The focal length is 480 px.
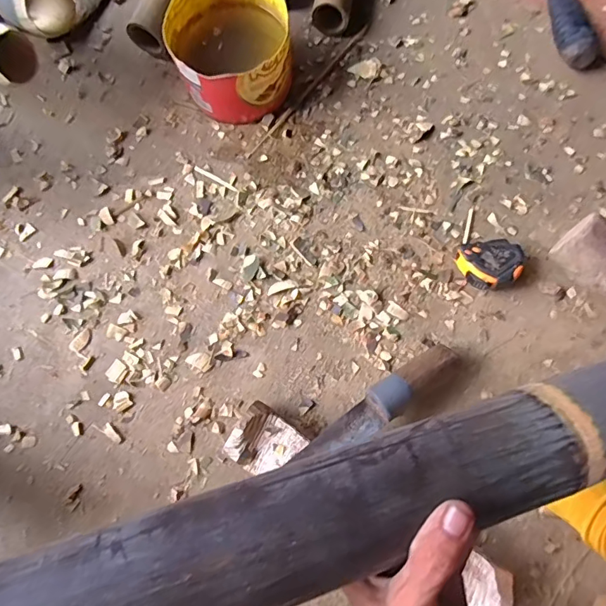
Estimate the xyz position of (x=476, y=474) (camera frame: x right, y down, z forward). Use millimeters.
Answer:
(89, 88, 241)

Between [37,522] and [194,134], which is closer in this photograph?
[37,522]

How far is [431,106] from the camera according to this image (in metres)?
0.631

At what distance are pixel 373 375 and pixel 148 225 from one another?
1.100ft

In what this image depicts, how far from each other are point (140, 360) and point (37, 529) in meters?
0.206

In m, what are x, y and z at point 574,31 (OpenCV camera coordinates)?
(0.347, -0.346, 0.598)

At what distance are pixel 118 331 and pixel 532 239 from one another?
0.517m

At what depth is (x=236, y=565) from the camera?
0.706ft

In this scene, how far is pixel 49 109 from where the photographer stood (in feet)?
2.155

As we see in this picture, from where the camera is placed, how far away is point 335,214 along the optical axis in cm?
60.2

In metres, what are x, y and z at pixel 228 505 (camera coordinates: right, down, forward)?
(-0.036, 0.099, 0.234)

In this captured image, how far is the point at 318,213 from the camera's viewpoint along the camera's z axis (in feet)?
1.986

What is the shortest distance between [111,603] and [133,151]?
0.560 metres

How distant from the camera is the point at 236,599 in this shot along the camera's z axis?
8.42 inches

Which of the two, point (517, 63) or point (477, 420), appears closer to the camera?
point (477, 420)

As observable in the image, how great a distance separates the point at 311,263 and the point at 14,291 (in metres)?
0.364

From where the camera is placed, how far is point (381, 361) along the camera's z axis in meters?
0.555

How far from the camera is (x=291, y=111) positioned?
64.0 cm

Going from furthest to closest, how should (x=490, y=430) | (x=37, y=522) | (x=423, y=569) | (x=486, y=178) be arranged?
(x=486, y=178)
(x=37, y=522)
(x=490, y=430)
(x=423, y=569)

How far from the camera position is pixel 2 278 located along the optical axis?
0.600 meters

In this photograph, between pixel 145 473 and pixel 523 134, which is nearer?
pixel 145 473

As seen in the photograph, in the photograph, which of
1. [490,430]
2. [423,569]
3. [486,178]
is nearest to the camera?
[423,569]

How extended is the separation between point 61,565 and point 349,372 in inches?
14.86
